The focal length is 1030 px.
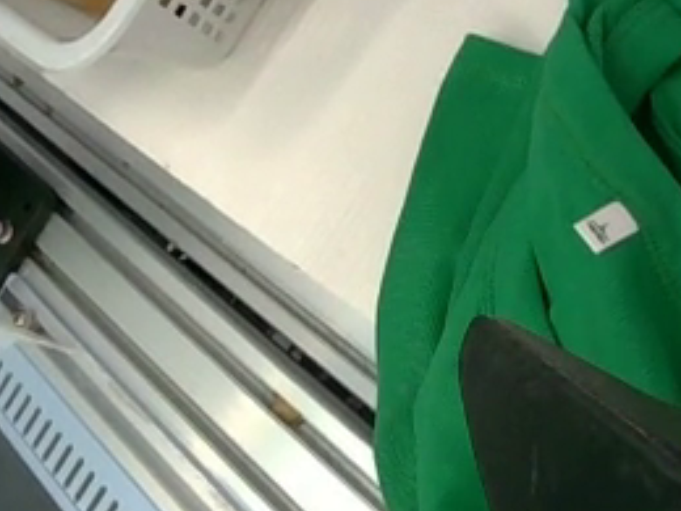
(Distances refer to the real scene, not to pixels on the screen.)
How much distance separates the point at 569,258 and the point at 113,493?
0.263 metres

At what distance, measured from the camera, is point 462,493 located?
35.4cm

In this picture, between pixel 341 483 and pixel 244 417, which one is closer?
pixel 341 483

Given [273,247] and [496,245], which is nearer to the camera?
[496,245]

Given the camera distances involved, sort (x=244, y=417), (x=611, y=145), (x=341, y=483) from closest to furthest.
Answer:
(x=611, y=145), (x=341, y=483), (x=244, y=417)

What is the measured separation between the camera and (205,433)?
471 mm

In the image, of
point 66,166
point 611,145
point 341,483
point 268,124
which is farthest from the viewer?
point 66,166

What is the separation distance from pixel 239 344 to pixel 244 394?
2.3 cm

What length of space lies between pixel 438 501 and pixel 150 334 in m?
0.197

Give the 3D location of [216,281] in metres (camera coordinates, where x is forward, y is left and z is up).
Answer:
(0.498, 0.061, -0.013)

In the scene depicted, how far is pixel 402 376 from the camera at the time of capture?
0.405 m

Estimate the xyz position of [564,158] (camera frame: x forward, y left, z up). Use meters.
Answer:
(0.347, -0.072, 0.032)

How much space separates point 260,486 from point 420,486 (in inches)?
4.22

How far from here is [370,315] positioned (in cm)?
44.0

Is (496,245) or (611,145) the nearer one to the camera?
(611,145)

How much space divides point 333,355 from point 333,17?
16.2 centimetres

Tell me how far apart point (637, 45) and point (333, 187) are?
14.8cm

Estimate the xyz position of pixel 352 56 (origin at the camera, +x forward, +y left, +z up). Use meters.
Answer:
(0.480, -0.005, 0.093)

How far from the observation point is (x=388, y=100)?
463 millimetres

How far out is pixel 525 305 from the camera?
0.363m

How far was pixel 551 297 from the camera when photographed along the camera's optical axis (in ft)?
1.165

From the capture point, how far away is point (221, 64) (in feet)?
1.713

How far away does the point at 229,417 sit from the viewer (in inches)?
18.31
